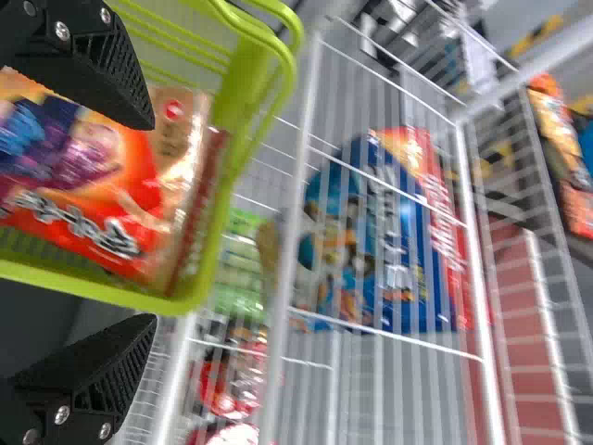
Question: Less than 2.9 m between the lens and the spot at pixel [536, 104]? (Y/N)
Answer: Y.

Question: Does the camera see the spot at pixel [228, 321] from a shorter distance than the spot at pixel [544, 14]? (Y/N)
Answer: Y.

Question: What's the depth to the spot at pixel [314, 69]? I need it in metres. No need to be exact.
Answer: 0.41 m.

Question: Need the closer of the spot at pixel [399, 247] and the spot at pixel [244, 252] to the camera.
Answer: The spot at pixel [399, 247].

